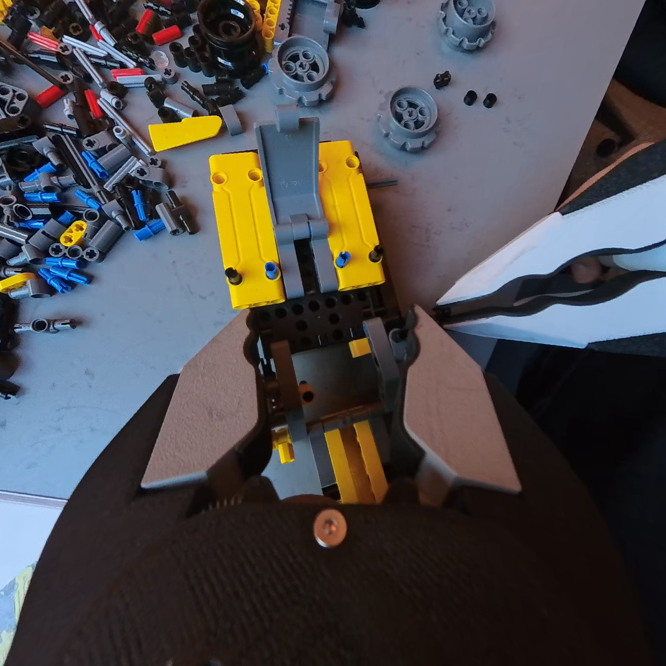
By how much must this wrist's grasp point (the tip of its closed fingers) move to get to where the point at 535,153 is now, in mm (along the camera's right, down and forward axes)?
(138, -108, 39)

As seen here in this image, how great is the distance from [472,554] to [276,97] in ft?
0.746

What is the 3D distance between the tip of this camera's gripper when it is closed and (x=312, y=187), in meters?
0.058

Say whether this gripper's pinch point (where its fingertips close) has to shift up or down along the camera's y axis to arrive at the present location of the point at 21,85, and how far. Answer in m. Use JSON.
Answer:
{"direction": "up", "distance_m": 0.120}

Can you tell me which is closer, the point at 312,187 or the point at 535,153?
the point at 312,187

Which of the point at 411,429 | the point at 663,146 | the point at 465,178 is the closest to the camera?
the point at 411,429

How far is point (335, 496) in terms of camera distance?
0.136 m

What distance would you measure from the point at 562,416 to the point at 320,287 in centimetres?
23.0

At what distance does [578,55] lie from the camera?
20.4 centimetres

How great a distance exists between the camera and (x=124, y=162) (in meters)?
0.152

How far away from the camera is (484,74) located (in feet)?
0.631

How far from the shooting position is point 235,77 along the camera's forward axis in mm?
168

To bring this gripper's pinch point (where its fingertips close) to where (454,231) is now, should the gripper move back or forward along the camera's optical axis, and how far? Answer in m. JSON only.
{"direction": "forward", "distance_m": 0.025}

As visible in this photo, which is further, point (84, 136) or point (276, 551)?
point (84, 136)

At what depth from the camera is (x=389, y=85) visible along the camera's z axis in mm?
182

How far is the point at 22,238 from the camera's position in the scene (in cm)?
13.8

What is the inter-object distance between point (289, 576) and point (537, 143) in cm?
26.8

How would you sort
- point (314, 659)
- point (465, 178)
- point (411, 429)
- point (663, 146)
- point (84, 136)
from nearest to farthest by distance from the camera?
point (314, 659) → point (411, 429) → point (663, 146) → point (84, 136) → point (465, 178)

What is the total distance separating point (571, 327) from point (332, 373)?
114 millimetres

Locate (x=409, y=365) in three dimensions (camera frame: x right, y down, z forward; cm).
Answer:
(2.9, 1.2, 10.5)

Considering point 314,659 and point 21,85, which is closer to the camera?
point 314,659

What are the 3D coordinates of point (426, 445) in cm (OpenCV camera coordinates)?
(2.3, 2.7, 6.8)

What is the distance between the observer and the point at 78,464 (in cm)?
13.7

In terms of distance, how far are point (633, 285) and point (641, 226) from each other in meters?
0.024

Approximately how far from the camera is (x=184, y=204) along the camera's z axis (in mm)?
157

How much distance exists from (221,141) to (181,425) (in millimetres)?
166

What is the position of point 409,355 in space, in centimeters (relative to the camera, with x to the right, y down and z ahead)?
(2.8, 0.8, 10.4)
